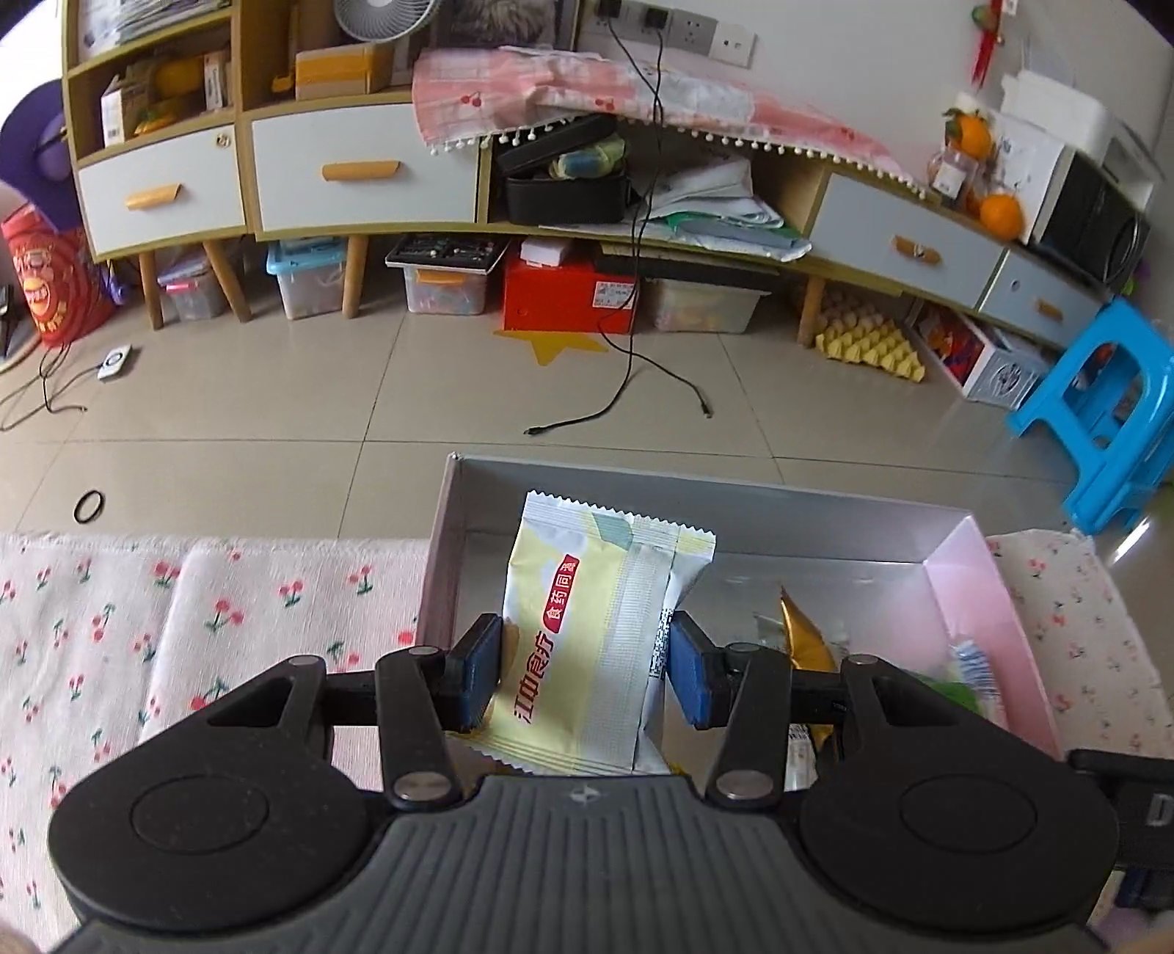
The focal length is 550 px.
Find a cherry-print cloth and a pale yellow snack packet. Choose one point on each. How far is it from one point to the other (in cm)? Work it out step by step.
Cherry-print cloth: pixel (221, 610), depth ≈ 18.2 cm
Pale yellow snack packet: pixel (588, 632), depth ≈ 13.6 cm
Offset in the image plane ≈ 14.7 cm
Depth offset = 18.2 - 13.6 = 4.6 cm
Distance = √(offset in the image plane² + depth offset²) = √(14.7² + 4.6²) = 15.4 cm
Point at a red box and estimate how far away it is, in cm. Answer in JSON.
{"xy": [569, 294], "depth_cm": 86.1}
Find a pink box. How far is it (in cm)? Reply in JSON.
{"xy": [976, 580], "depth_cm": 21.5}
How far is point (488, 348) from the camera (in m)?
0.86
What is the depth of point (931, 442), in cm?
90.2
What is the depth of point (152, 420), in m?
0.68
